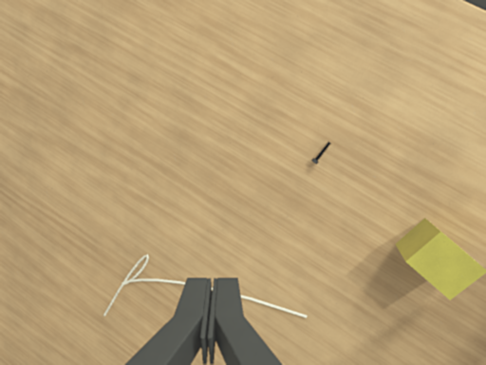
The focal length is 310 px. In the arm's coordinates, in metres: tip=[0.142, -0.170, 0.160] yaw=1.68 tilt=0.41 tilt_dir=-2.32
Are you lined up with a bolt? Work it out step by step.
Bolt: pixel (321, 153)
Going straight down, the gripper lands at: (287, 187)
Error right in the image: about 0.036 m
Error up in the image: about 0.039 m
Image right, in the arm's axes = (cos(yaw), sin(yaw)) = (cos(1.68), sin(1.68)) = (-0.109, 0.994)
Image up, in the arm's axes = (-sin(yaw), cos(yaw)) = (-0.994, -0.109)
Move = error right * image right + error up * image up = 0.036 * (-0.109, 0.994) + 0.039 * (-0.994, -0.109) = (-0.043, 0.032) m
Goal = tip + move = (0.142, -0.170) + (-0.043, 0.032) = (0.099, -0.138) m
Distance to move = sqrt((-0.043)^2 + 0.032^2) = 0.054 m
Lined up (within 0.02 m)? 0.054 >= 0.02, so no
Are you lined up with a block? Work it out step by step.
Block: pixel (439, 259)
Going straight down, the gripper lands at: (287, 187)
Error right in the image: about 0.145 m
Error up in the image: about -0.052 m
Image right, in the arm's axes = (cos(yaw), sin(yaw)) = (cos(1.68), sin(1.68)) = (-0.109, 0.994)
Image up, in the arm's axes = (-sin(yaw), cos(yaw)) = (-0.994, -0.109)
Move = error right * image right + error up * image up = 0.145 * (-0.109, 0.994) + (-0.052) * (-0.994, -0.109) = (0.036, 0.150) m
Goal = tip + move = (0.142, -0.170) + (0.036, 0.150) = (0.178, -0.020) m
Distance to move = sqrt(0.036^2 + 0.150^2) = 0.154 m
Lined up (within 0.02 m)? 0.154 >= 0.02, so no
